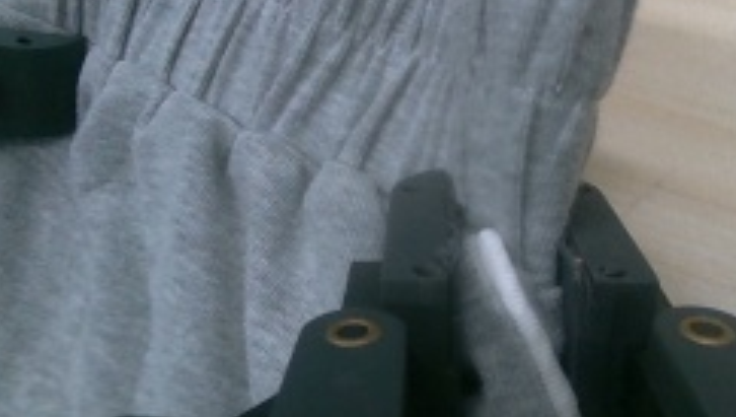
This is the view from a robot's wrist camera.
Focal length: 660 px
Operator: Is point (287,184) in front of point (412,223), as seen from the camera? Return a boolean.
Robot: false
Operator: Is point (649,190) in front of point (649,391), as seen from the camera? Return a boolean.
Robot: false
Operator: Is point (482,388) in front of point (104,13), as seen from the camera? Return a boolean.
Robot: true
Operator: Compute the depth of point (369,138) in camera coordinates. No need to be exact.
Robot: Depth: 133 mm.
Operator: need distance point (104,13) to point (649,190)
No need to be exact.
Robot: approx 131 mm
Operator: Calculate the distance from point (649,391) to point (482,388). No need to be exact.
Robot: Roughly 21 mm.
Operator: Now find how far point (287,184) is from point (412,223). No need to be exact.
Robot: Around 52 mm, point to point.
